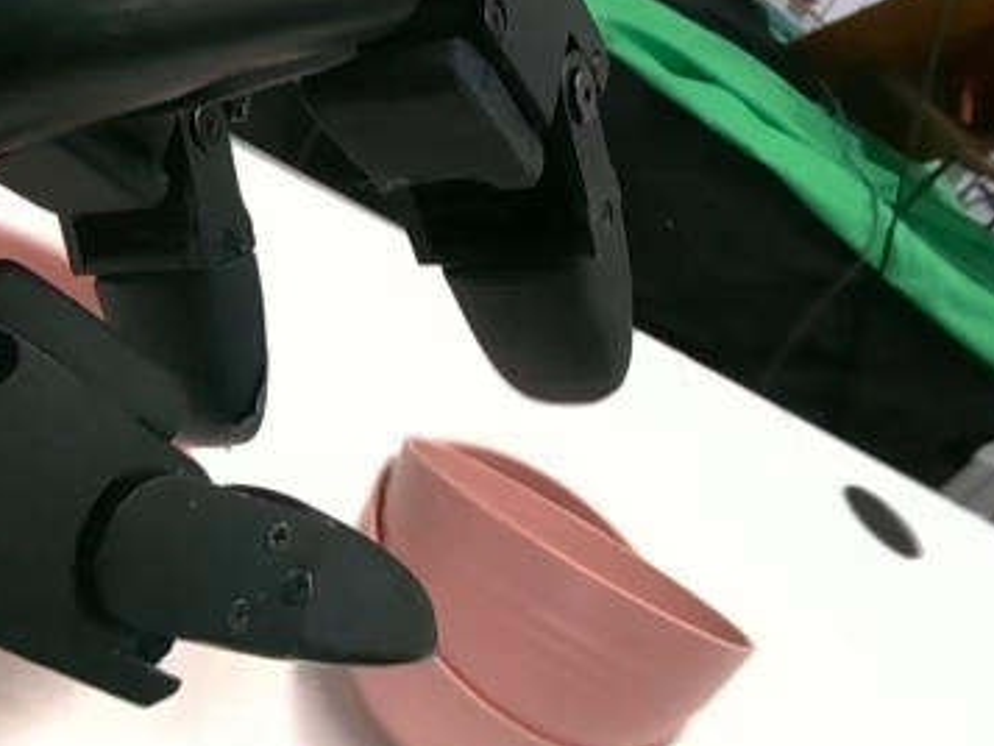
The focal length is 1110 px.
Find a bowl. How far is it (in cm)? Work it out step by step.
Position in the image: (563, 630)
Edges: (385, 478), (682, 722)
Size in the image = √((682 − 385)² + (722 − 478)²) = 384 px
Physical size ≈ 10.4 cm
Depth = focal length × physical size / size in the image = 1110 × 10.4 / 384 = 30.1 cm
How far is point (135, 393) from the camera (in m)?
0.112
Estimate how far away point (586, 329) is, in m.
0.146
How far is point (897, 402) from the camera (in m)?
1.066
